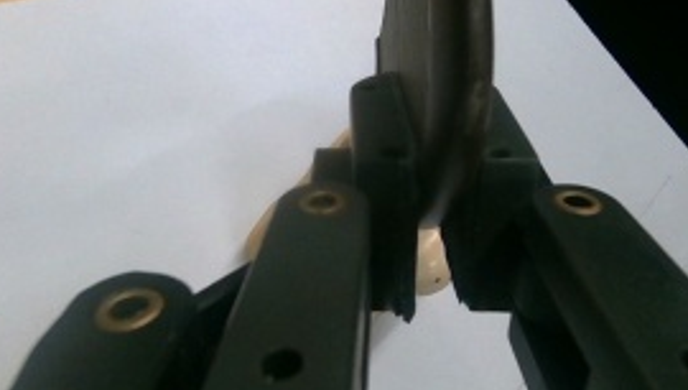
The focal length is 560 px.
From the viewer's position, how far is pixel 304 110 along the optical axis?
12.28 inches

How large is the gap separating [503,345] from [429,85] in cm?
25.6

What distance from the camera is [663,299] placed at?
2.38 inches

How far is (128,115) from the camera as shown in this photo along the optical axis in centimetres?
26.5

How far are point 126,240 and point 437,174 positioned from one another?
19.1cm

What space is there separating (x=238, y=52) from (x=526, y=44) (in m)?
0.25

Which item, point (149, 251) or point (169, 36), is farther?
point (169, 36)

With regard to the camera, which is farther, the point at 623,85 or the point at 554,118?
the point at 623,85

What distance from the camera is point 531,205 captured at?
3.21 inches

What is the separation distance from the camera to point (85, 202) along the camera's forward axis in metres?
0.24

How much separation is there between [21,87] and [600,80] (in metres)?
0.43

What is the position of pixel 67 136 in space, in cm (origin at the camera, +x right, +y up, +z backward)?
(-12.0, 2.6, -24.8)

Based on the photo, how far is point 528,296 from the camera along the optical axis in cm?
8.4

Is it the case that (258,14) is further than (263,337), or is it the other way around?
(258,14)

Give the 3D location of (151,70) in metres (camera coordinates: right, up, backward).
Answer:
(-0.095, 0.063, -0.280)

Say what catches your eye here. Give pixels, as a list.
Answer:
- cup [426, 258]

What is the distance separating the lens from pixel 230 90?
29.6 cm

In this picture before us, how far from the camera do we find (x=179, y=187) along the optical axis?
0.855ft
